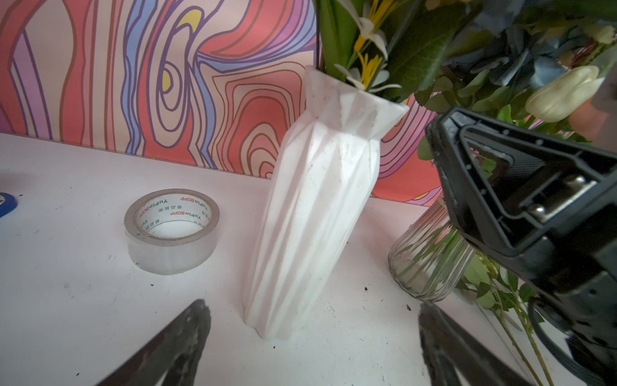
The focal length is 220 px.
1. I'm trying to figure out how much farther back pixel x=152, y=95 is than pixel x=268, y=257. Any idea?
Around 20.0 cm deeper.
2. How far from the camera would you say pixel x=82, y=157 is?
I'd say 34.9 cm.
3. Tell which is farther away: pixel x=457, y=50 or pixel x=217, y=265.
Pixel x=217, y=265 is more distant.
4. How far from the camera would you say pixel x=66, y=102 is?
Maybe 35.8 cm.
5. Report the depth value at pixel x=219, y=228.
It's about 32.6 cm away.
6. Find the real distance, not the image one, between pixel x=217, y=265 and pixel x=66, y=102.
37.4 cm or so.
